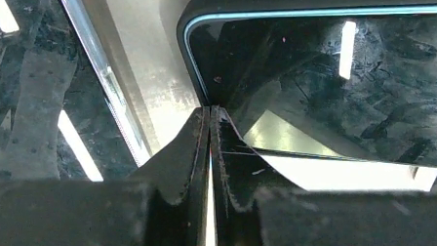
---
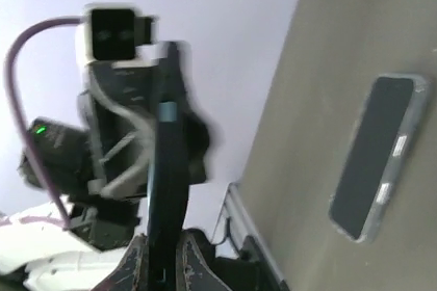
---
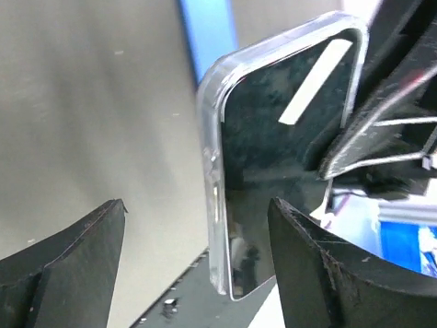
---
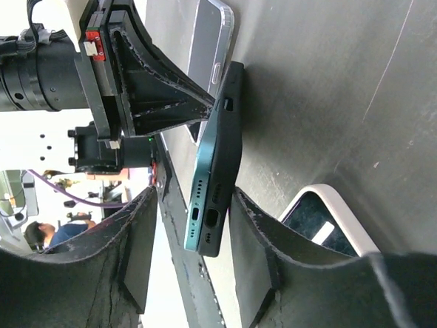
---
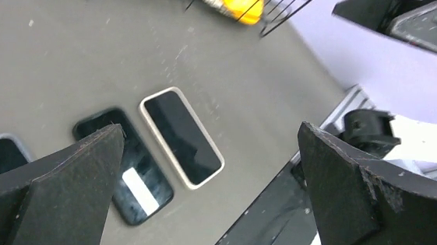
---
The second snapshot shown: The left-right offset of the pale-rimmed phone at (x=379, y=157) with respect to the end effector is 0.180 m to the right.
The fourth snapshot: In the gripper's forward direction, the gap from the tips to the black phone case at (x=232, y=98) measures 0.060 m.
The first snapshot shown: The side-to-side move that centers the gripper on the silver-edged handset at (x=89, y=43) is 0.038 m to the left.
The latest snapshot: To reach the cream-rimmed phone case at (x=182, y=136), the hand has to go left.
